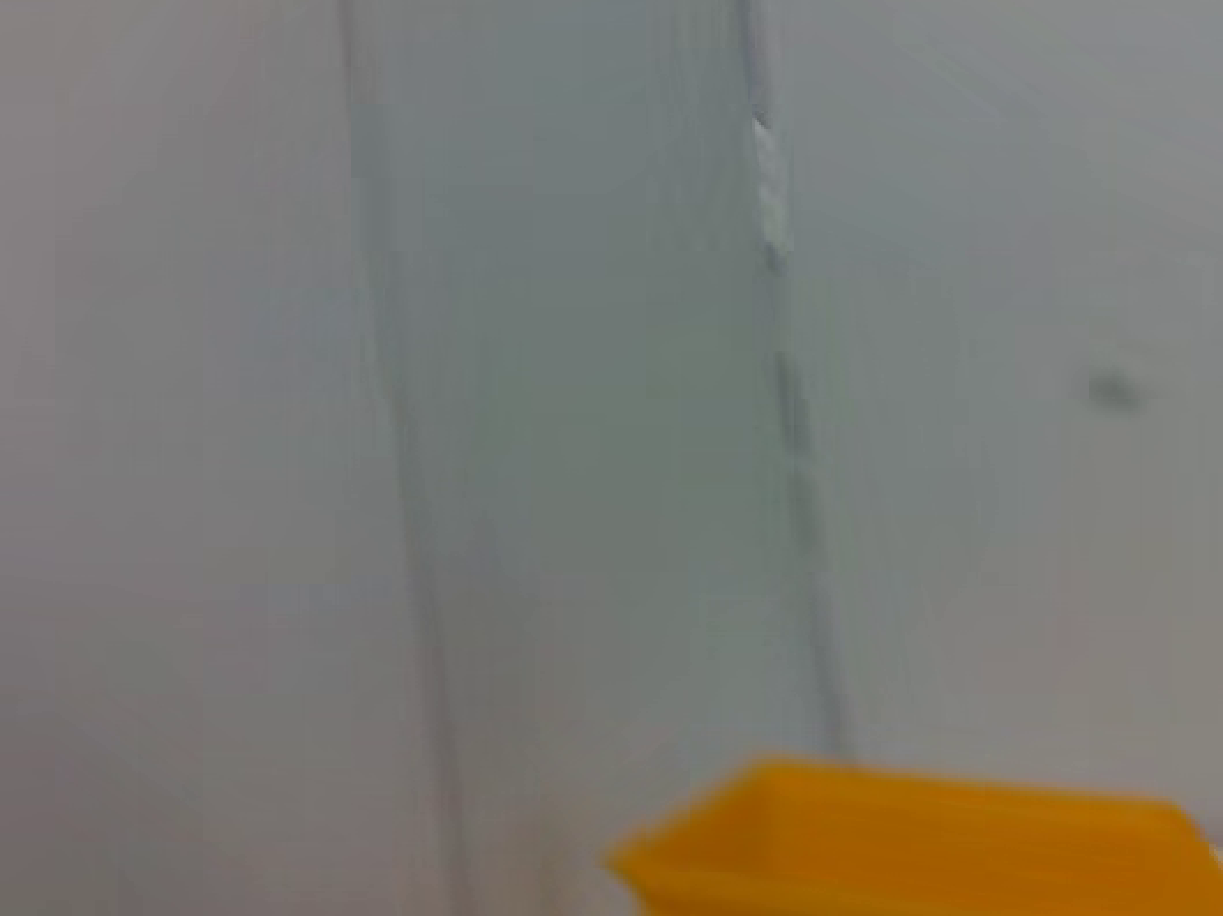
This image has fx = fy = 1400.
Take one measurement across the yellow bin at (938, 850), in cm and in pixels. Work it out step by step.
Real size ≈ 22.2 cm
Edge pixels: (631, 838), (1203, 838)
Size in the image = 1203 - 631 = 572 px
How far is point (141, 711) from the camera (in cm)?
51.4
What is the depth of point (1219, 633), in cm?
83.3
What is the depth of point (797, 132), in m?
0.945
